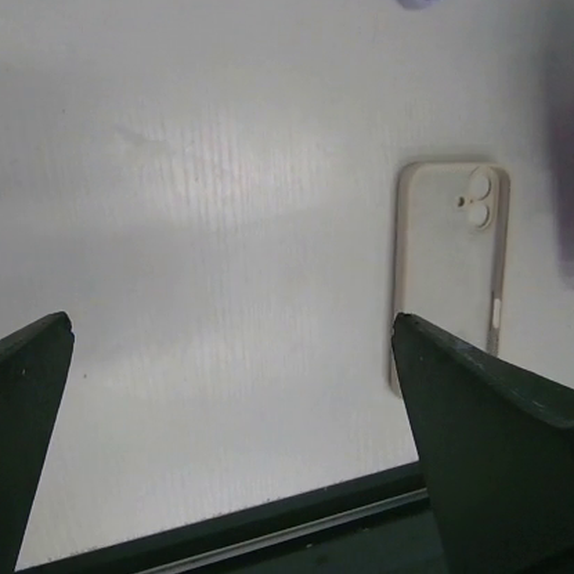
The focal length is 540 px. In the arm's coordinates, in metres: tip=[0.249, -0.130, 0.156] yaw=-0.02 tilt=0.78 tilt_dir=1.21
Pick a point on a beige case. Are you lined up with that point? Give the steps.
Beige case: at (450, 204)
Where the gripper would land, going straight down: (150, 252)
Gap right in the picture ≈ 0.185 m
Gap up in the picture ≈ 0.022 m
Picture right, in the arm's axes = (cos(yaw), sin(yaw)) = (cos(-0.02), sin(-0.02)) = (1.000, -0.020)
Picture up, in the arm's axes = (-sin(yaw), cos(yaw)) = (0.020, 1.000)
Move = gap right · picture right + gap up · picture up = 0.185 · (1.000, -0.020) + 0.022 · (0.020, 1.000) = (0.185, 0.018) m
Goal = tip + move = (0.249, -0.130) + (0.185, 0.018) = (0.434, -0.112) m
Distance to move = √(0.185² + 0.018²) = 0.186 m
Lined up (within 0.02 m)? 0.186 ≥ 0.02, so no
